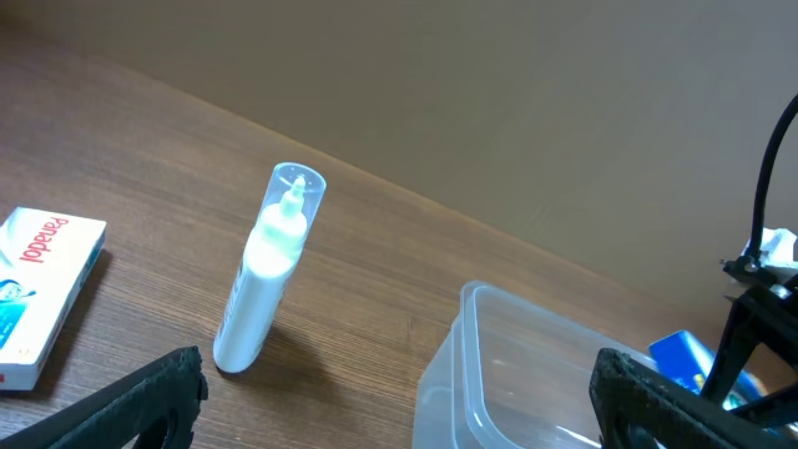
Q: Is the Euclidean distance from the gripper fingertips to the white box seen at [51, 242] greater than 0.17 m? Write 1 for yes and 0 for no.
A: 1
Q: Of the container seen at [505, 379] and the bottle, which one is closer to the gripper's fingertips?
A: The bottle
